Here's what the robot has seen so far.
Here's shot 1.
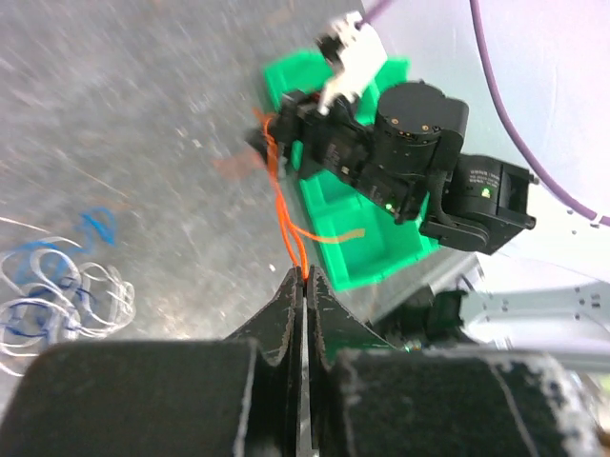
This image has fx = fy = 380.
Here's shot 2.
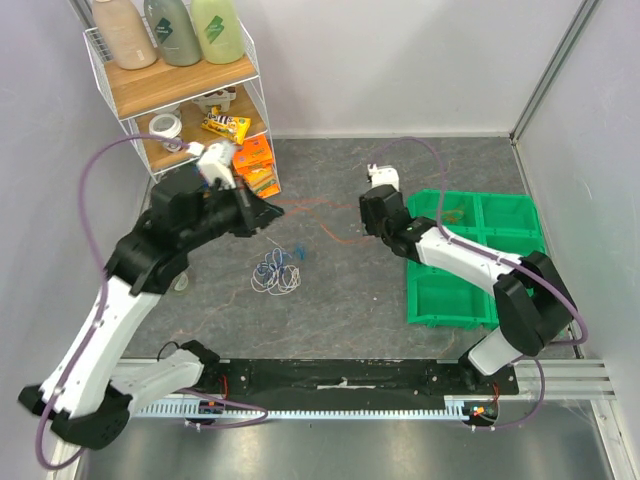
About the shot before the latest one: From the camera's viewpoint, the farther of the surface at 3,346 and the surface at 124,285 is the surface at 124,285.
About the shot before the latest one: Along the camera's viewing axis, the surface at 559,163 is 690 millimetres out.
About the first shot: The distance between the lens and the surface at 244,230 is 531 millimetres.
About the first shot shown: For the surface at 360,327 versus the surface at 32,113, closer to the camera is the surface at 360,327.
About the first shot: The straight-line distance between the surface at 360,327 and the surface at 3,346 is 414 millimetres.
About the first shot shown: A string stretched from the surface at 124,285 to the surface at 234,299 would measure 139 millimetres.
